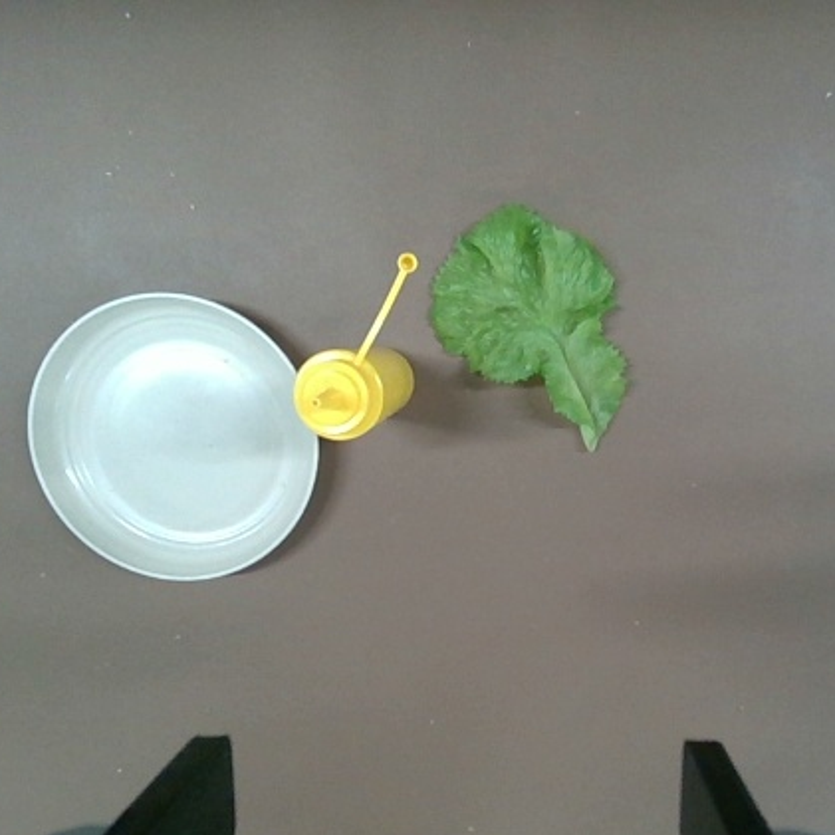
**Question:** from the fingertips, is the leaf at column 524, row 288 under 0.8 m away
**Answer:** yes

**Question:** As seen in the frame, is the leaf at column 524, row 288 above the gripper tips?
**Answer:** yes

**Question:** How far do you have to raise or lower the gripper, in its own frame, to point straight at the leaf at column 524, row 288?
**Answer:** up 0.146 m

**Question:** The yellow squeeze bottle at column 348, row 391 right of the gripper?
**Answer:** no

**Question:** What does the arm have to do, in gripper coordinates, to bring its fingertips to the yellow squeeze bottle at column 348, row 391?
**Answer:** left 0.072 m, up 0.077 m, forward 0.241 m

